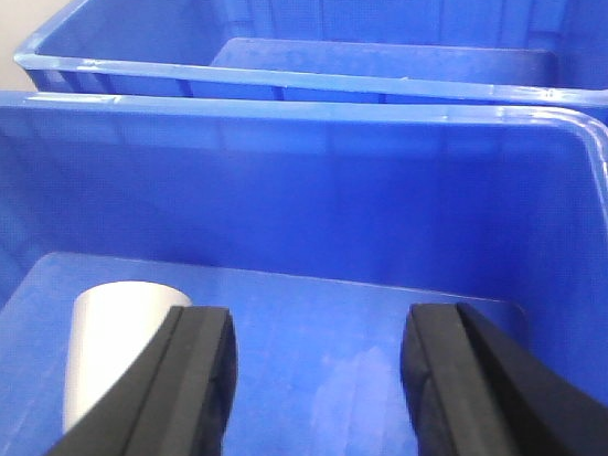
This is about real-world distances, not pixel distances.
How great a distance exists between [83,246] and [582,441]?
1.431ft

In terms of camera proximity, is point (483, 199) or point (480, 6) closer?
point (483, 199)

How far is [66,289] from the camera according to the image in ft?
1.490

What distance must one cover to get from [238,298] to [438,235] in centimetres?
16.2

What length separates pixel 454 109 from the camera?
0.296 meters

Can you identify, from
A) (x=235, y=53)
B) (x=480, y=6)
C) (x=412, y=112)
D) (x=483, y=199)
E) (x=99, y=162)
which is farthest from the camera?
(x=235, y=53)

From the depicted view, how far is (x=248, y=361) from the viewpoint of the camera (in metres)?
0.392

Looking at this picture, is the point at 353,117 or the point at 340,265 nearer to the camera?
the point at 353,117

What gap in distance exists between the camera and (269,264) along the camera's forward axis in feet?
1.406

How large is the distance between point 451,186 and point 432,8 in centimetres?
34.5

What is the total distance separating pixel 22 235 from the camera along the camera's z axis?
17.75 inches

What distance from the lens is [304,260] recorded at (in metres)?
0.413

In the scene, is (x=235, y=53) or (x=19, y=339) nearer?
(x=19, y=339)

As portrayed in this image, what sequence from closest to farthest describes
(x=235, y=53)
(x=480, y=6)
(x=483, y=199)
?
(x=483, y=199) → (x=480, y=6) → (x=235, y=53)

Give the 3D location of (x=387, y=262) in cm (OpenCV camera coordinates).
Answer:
(6.0, 2.4, 39.3)

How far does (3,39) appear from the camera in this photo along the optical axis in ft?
1.476

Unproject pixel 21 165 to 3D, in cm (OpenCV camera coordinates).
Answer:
(-20.3, -4.6, 39.9)

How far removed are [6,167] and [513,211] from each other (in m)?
0.351

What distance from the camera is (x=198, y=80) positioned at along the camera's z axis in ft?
1.184

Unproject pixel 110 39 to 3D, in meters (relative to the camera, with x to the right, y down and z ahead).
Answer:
(-0.172, -0.169, 0.486)

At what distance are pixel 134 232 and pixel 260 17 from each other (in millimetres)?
356

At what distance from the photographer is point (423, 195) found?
1.099ft

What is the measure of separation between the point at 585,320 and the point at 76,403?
272 mm
